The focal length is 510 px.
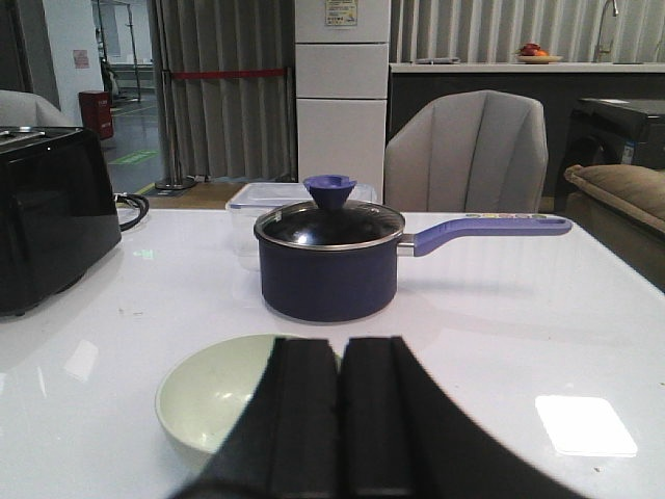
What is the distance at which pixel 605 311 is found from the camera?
57.1cm

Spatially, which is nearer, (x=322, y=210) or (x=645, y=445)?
(x=645, y=445)

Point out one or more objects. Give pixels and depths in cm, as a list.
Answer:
- green bowl (213,399): 42.5 cm

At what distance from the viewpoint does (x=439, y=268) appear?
2.228 feet

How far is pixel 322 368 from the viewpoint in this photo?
10.1 cm

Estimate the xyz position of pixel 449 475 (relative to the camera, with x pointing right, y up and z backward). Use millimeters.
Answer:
(17, -33, -71)

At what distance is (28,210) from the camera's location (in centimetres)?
54.5

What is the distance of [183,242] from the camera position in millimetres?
772

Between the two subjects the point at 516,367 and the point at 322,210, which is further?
the point at 322,210

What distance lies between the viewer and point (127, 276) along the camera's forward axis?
65.9 centimetres

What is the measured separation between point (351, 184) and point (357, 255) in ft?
0.293

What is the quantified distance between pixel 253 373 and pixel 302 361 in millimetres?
346

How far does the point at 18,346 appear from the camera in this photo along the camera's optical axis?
505mm

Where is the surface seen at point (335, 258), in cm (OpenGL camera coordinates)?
(0.6, -2.1, -51.6)

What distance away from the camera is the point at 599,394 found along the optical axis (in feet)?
1.423

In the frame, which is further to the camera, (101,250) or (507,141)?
(507,141)

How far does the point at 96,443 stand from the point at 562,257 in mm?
611
